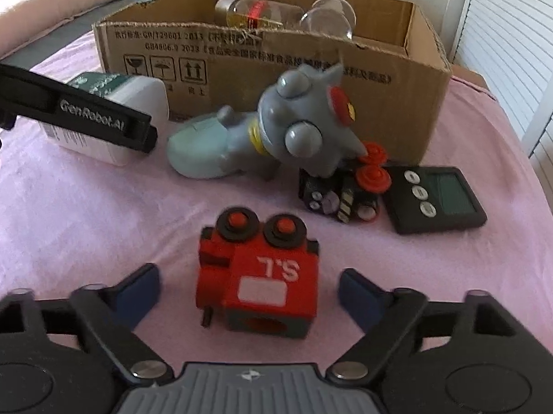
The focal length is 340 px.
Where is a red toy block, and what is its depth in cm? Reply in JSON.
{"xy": [262, 281], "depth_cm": 12.5}
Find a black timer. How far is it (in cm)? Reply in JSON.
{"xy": [436, 203], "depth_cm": 18.8}
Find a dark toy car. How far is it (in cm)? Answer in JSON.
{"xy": [340, 194], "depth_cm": 17.6}
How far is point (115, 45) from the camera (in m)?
0.222
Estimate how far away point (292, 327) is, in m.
0.126
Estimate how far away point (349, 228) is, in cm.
18.4
